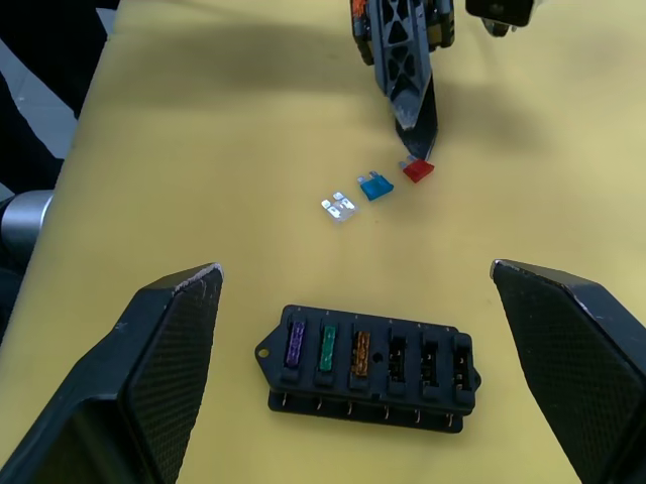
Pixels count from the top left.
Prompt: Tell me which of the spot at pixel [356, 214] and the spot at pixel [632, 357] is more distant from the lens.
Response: the spot at pixel [356, 214]

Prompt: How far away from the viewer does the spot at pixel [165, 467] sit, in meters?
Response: 0.066 metres

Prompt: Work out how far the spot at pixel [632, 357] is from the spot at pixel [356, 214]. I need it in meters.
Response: 0.188 metres

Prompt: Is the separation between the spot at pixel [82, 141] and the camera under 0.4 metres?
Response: yes

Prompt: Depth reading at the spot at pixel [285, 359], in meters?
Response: 0.170 metres

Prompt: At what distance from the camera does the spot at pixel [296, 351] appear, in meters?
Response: 0.169 metres

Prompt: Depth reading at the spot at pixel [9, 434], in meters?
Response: 0.172 metres

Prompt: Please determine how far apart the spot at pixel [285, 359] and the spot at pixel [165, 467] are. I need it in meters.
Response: 0.105 metres

